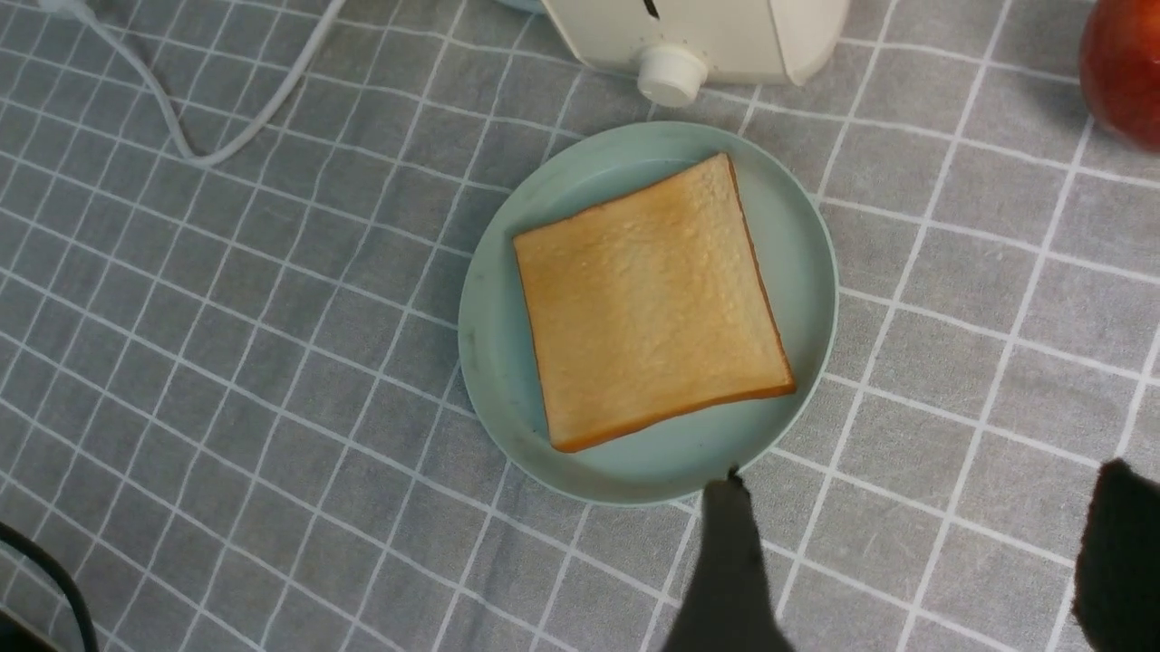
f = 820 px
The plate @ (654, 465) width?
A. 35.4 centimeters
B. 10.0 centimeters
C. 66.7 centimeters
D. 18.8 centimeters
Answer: D
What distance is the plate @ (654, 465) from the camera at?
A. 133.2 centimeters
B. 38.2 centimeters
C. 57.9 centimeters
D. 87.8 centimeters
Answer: B
